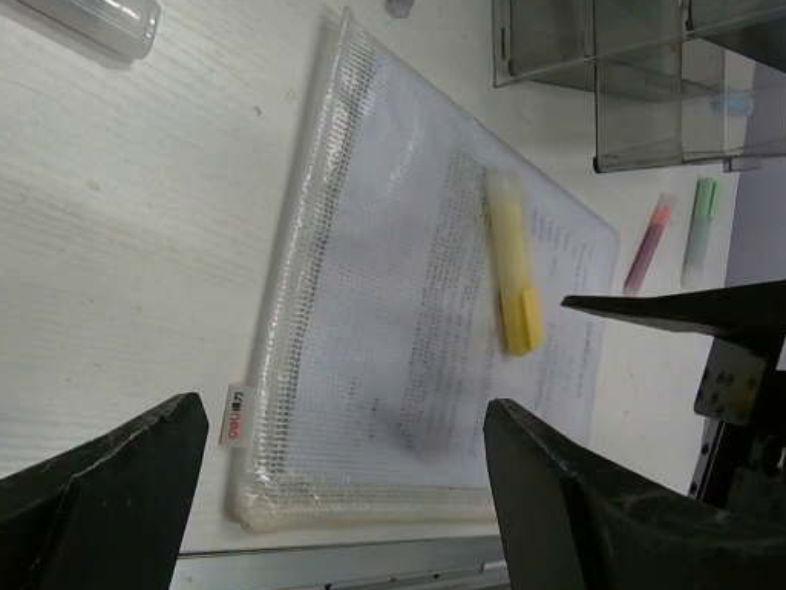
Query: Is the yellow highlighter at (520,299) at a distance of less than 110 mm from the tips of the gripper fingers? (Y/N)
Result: N
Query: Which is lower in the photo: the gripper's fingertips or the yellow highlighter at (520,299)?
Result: the gripper's fingertips
